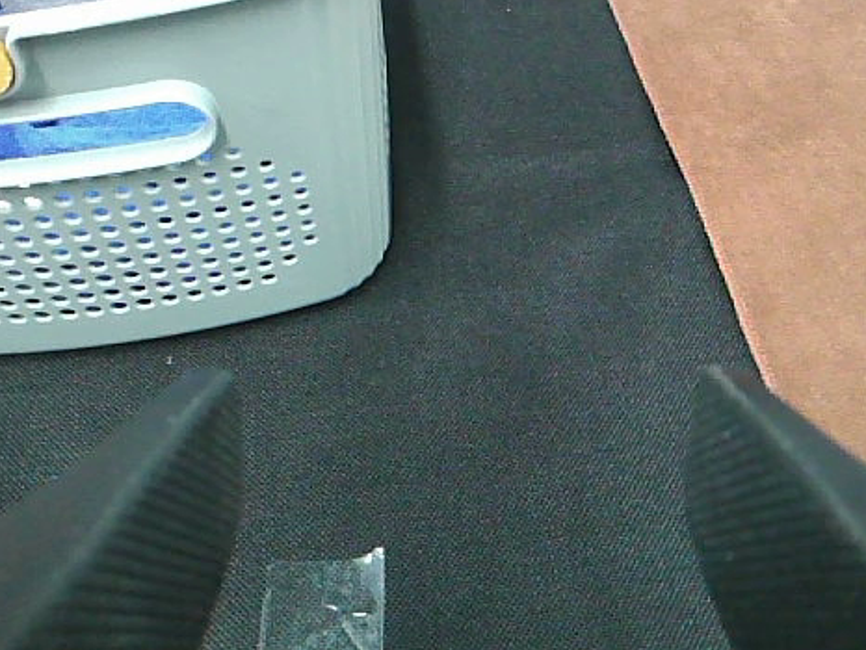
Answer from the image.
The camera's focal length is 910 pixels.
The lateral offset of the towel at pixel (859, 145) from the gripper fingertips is 21.5 centimeters to the right.
